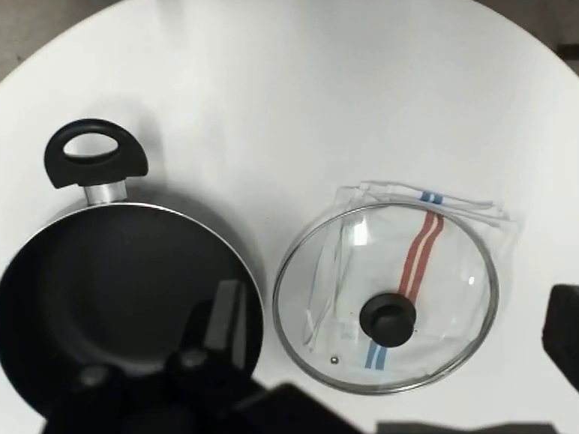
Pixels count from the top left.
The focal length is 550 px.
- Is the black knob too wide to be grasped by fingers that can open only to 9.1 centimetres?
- No.
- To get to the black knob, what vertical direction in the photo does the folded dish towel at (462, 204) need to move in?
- Down.
